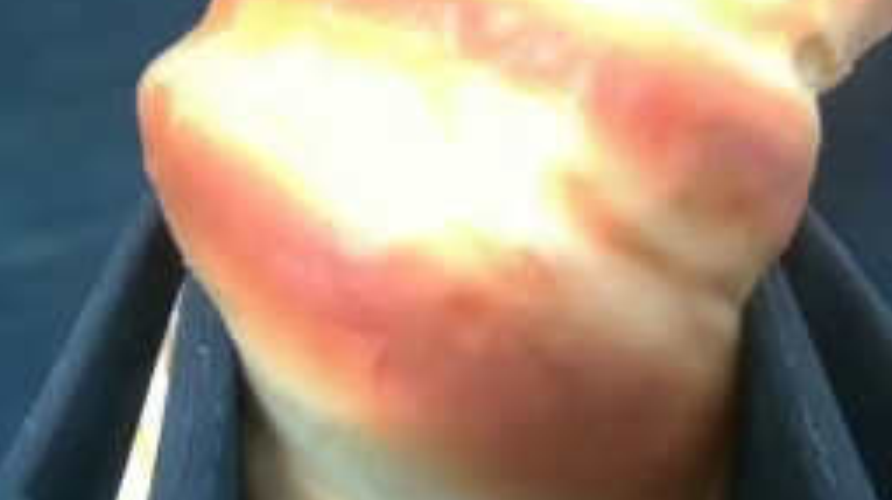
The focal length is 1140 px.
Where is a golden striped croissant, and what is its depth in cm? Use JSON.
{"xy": [477, 106], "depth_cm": 8.7}
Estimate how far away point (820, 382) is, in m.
0.087
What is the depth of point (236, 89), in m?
0.092
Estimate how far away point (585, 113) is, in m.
0.086
